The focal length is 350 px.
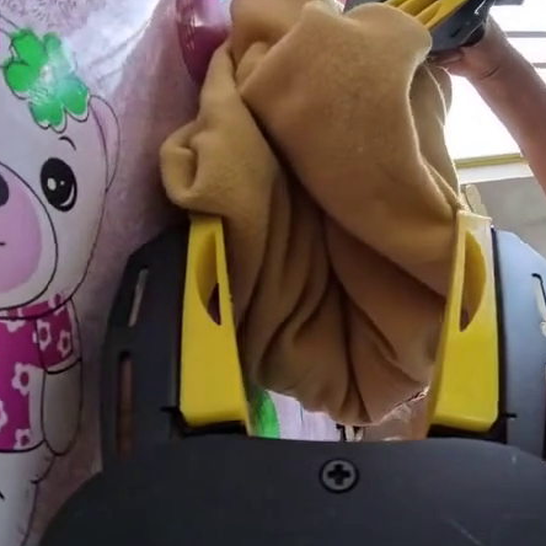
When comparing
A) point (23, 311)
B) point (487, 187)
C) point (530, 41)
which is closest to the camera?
point (23, 311)

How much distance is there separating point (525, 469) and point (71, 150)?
0.458 ft

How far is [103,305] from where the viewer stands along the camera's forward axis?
0.115 meters

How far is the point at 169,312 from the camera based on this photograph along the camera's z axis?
89mm

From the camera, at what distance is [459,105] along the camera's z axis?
6.539 feet

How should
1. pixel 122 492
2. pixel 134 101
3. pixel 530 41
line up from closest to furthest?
pixel 122 492 → pixel 134 101 → pixel 530 41

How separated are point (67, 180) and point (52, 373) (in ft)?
0.184

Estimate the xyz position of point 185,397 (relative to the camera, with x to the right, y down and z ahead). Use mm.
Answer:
(-20, 27, 74)

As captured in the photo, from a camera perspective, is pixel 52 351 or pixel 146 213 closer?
pixel 52 351

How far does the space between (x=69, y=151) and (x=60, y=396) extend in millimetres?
73

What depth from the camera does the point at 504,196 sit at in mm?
2286

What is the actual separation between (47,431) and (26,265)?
0.144 feet

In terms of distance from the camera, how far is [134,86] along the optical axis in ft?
0.436

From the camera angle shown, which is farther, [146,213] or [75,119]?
[146,213]

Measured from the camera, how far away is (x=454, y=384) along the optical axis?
6.7cm

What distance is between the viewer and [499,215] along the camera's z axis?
2.415 metres

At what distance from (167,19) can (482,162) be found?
281.7 cm

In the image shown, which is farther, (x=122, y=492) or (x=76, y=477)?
(x=76, y=477)

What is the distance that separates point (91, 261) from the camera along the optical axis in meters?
0.108

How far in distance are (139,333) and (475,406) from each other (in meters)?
0.079

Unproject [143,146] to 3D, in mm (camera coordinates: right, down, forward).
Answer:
(-58, -53, 141)

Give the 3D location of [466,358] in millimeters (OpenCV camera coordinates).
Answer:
(43, 21, 70)

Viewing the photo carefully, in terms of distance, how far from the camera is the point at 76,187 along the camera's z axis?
100mm
